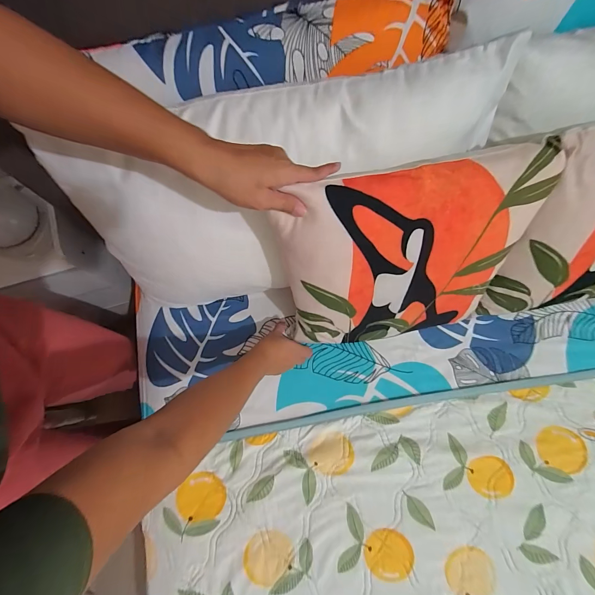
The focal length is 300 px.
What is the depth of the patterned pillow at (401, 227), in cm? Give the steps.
Opposite edges: (270, 219), (566, 160)
Real size ~ 48.7 cm
Apparent size = sqrt((566 - 270)**2 + (219 - 160)**2) = 302 px
Distance = focal length * real size / apparent size = 300 * 48.7 / 302 = 48.4 cm
